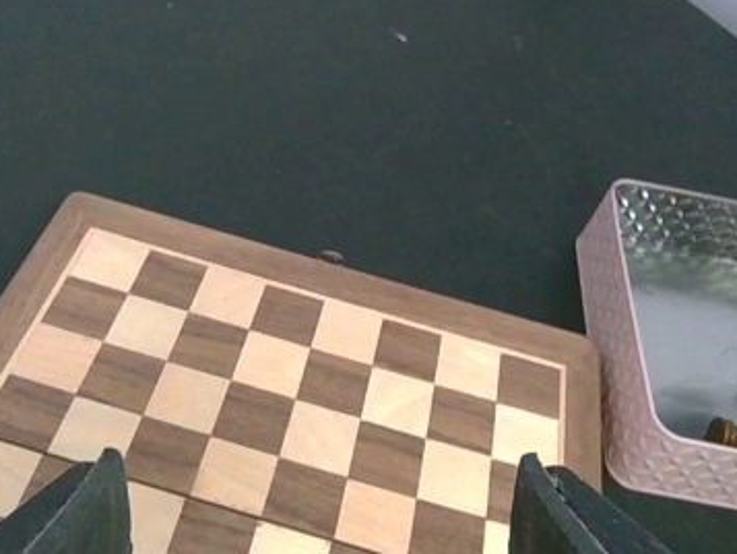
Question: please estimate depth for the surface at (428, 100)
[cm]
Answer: 57.2 cm.

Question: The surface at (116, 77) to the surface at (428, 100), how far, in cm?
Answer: 21.5 cm.

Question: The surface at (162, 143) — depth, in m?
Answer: 0.488 m.

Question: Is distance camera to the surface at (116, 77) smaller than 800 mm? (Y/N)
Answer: Y.

